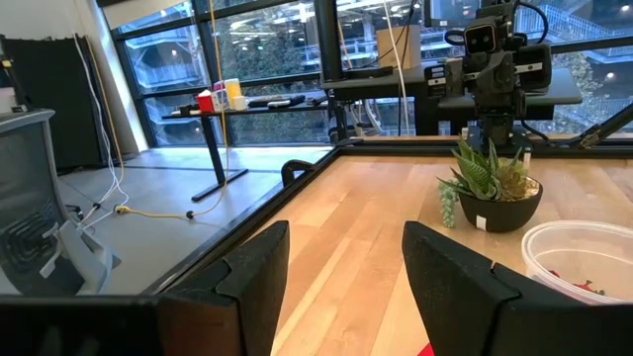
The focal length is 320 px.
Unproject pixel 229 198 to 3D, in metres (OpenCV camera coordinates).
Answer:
(-0.754, 0.141, 2.700)

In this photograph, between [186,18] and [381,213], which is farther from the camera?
[186,18]

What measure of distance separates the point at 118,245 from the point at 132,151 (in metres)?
1.78

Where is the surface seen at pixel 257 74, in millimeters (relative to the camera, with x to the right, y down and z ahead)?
(-639, -1106, 3306)

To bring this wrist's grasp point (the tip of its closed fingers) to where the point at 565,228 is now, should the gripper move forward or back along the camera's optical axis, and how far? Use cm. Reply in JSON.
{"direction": "forward", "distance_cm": 17.4}

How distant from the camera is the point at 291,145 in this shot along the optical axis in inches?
136.66

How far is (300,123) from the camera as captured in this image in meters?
3.34

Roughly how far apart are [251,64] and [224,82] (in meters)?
1.16

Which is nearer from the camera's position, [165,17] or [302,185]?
[302,185]

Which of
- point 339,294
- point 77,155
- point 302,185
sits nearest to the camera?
point 339,294

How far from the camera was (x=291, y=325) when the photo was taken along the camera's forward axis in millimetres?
328

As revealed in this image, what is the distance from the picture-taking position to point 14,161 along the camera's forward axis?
36.62 inches

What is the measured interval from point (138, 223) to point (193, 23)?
2100mm

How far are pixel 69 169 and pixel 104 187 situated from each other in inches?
32.89

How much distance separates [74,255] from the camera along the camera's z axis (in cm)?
104.3

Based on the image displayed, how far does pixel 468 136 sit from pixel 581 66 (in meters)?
2.27

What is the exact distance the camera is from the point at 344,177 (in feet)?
2.27

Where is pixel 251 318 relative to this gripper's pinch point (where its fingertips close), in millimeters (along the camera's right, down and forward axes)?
(-24, 10, -43)

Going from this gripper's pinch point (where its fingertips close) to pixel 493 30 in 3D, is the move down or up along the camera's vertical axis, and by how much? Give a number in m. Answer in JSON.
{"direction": "up", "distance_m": 0.264}

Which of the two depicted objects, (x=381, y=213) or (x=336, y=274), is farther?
(x=381, y=213)

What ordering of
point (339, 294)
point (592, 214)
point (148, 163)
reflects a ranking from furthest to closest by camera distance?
point (148, 163) > point (592, 214) > point (339, 294)

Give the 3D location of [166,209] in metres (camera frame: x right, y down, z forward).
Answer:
(-1.234, 0.223, 2.576)

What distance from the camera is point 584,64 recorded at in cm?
227.4

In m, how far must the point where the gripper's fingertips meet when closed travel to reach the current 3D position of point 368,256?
0.33

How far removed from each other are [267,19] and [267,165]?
1.42 m

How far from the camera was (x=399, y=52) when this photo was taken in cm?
110.9

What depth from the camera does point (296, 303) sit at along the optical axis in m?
0.36
